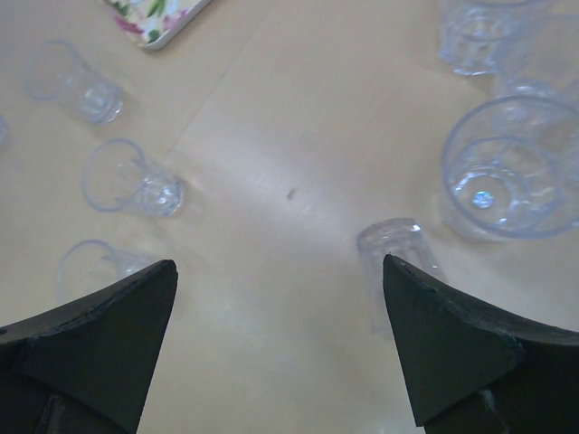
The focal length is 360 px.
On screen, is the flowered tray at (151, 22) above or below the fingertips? above
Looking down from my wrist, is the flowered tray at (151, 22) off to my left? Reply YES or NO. YES
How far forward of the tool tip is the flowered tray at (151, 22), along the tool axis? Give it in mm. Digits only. 356
